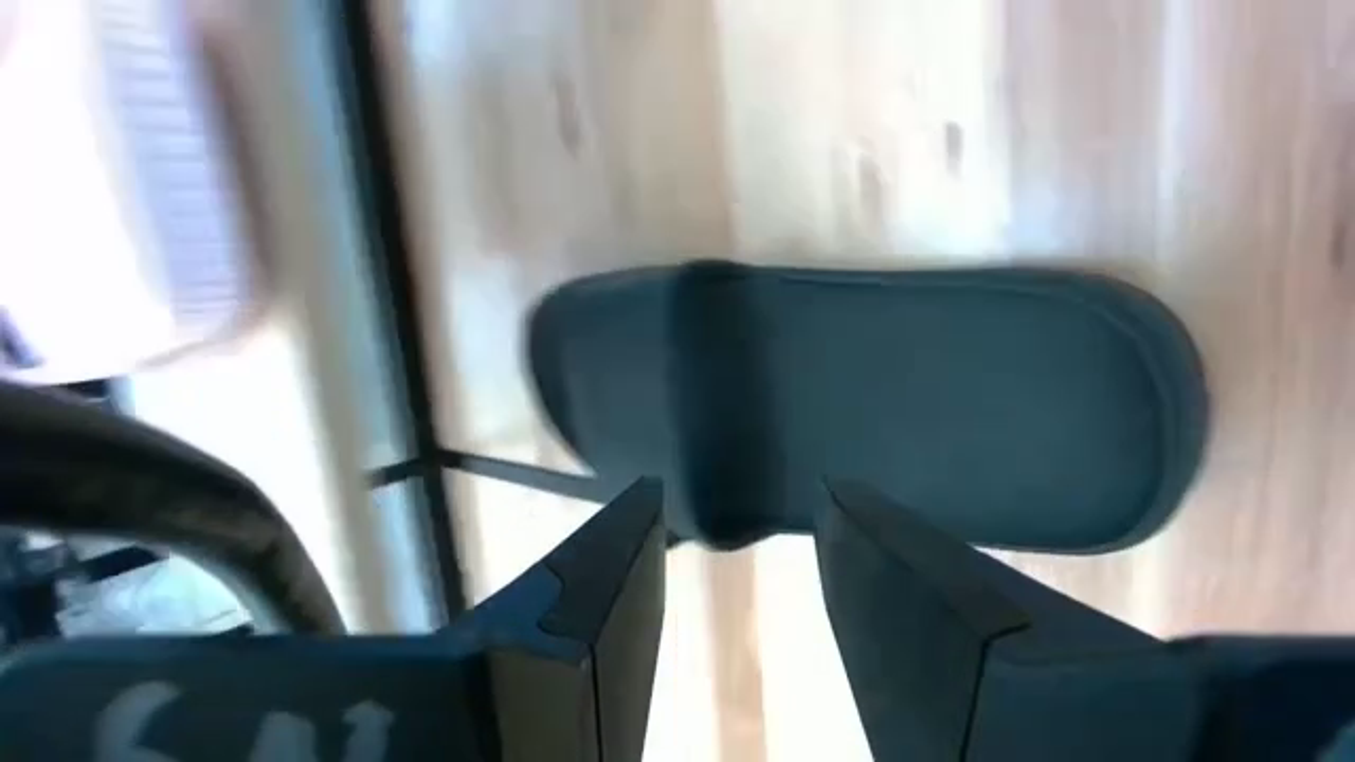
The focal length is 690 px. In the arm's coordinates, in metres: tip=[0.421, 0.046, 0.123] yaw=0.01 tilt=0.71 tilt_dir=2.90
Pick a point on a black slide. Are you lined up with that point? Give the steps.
Black slide: at (869, 432)
Where the gripper would land if lowered straight down: (964, 401)
Offset right in the picture ≈ -0.028 m
Offset up in the picture ≈ -0.014 m
Picture right, in the arm's axes = (cos(yaw), sin(yaw)) = (cos(0.01), sin(0.01)) = (1.000, 0.010)
Picture up, in the arm's axes = (-sin(yaw), cos(yaw)) = (-0.010, 1.000)
Move = offset right × picture right + offset up × picture up = -0.028 × (1.000, 0.010) + (-0.014) × (-0.010, 1.000) = (-0.028, -0.014) m
Target = tip + move = (0.421, 0.046) + (-0.028, -0.014) = (0.393, 0.032) m
Length of the move = √((-0.028)² + (-0.014)²) = 0.031 m
Lined up (within 0.02 m)? 0.031 ≥ 0.02, so no
